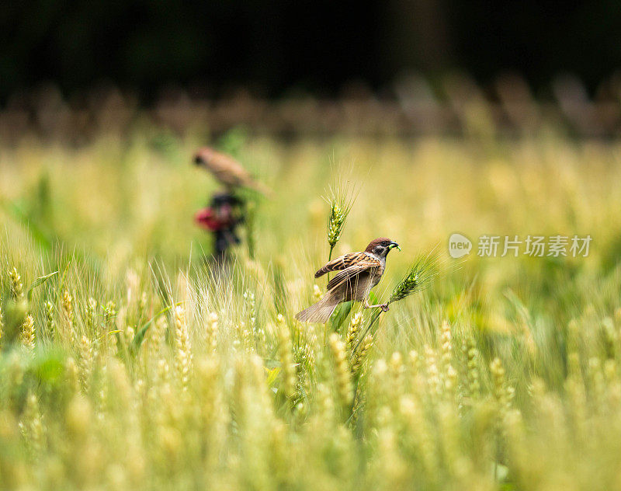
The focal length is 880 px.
### From this vantage point, how far off is the brown sparrow perched on stalk located at <351, 280> (cm)?
93.0 cm

